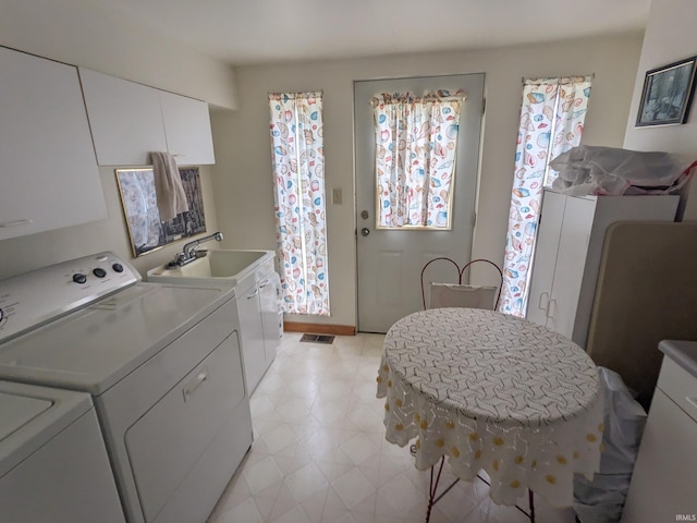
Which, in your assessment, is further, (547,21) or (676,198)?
(547,21)

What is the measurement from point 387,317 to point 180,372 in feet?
6.80

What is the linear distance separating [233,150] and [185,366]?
6.90 feet

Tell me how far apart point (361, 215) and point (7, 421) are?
2.40m

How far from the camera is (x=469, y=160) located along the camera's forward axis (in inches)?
103

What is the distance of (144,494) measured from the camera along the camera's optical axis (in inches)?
44.4

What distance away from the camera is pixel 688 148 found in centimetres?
146

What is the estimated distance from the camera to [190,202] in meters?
2.62

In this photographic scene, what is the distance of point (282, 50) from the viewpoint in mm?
2307

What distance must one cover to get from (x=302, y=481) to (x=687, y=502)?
1510mm

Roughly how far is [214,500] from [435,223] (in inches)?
90.7

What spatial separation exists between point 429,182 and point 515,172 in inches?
24.8

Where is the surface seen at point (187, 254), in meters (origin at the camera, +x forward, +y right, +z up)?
(2.33, -1.12, 0.05)

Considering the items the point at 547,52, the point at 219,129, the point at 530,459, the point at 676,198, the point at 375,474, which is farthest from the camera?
the point at 219,129

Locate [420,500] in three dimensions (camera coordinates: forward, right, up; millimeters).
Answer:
(1609, 348, -1149)

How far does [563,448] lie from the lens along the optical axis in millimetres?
1012

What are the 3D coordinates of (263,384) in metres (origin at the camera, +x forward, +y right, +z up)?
(2.49, -0.64, -0.91)

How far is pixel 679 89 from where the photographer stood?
1479 millimetres

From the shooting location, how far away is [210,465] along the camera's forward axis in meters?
1.51

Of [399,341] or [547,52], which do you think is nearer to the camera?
[399,341]

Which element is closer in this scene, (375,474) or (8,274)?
(8,274)

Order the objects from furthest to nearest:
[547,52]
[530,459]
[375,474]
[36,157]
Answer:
1. [547,52]
2. [375,474]
3. [36,157]
4. [530,459]

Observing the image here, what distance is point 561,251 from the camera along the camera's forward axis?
1.80 metres
